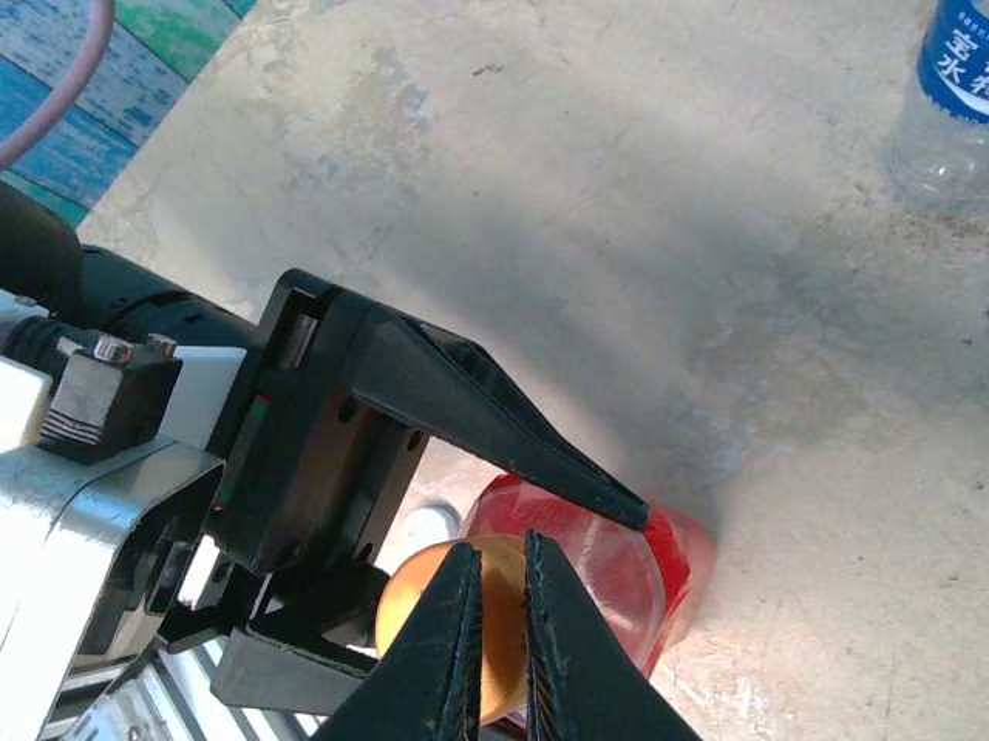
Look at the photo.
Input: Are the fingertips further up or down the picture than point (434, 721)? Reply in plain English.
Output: The fingertips are further up in the picture.
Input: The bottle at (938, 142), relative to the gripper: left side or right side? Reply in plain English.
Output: Right, no doubt.
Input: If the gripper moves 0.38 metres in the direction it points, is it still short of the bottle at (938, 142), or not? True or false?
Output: False.
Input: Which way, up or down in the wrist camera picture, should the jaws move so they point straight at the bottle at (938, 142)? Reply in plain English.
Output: Head up to aim at the bottle at (938, 142).
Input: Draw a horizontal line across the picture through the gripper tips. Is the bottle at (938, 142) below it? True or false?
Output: False.
